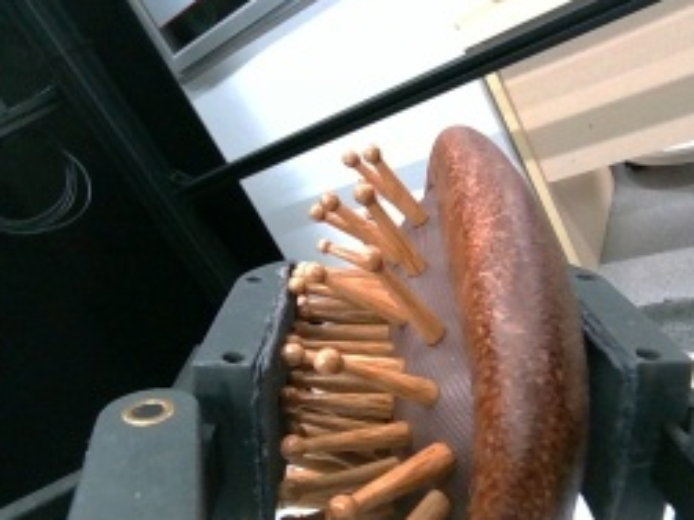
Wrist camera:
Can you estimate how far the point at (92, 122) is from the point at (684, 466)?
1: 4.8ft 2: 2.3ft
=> 1: 4.8ft
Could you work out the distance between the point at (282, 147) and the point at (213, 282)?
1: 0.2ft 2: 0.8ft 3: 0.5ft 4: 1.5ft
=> 4: 1.5ft
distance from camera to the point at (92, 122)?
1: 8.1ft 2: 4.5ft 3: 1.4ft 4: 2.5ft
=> 2: 4.5ft
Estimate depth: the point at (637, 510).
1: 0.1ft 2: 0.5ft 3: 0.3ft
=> 3: 0.3ft
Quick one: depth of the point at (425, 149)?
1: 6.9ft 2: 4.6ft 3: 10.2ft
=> 2: 4.6ft
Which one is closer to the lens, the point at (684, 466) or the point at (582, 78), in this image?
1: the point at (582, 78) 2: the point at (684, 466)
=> 2: the point at (684, 466)
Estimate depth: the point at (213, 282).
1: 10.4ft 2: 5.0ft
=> 2: 5.0ft
